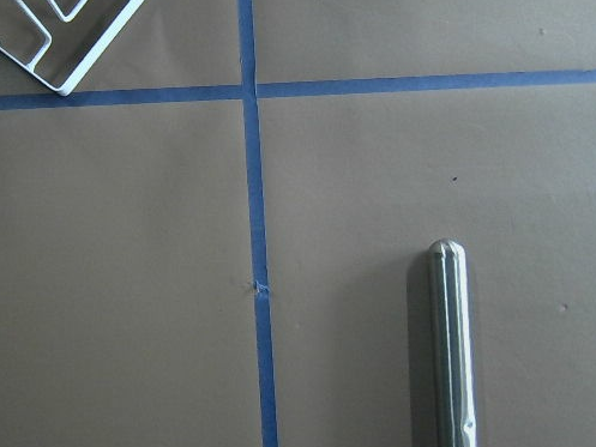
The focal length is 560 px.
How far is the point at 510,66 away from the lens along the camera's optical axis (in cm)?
39.5

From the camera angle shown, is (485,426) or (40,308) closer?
(40,308)

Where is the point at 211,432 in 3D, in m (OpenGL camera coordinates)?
(-0.057, -0.137, -0.365)

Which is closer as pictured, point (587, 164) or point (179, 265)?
point (179, 265)

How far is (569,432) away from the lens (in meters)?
0.389

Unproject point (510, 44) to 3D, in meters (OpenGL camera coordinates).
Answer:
(0.148, 0.125, -0.396)

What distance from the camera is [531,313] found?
39.0 cm

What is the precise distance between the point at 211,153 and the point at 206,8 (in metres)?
0.100

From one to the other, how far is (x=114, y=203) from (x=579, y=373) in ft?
1.099

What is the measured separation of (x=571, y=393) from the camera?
15.35 inches

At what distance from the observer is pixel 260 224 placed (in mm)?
374

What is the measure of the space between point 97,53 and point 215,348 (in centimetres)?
21.2

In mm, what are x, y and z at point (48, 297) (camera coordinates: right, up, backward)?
(-163, -49, -358)

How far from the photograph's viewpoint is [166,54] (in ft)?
1.220

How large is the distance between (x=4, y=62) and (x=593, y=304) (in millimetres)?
431

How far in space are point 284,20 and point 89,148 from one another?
0.518ft

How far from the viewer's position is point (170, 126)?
0.370 m

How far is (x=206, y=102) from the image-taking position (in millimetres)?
374

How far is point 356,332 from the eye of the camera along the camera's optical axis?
1.236ft
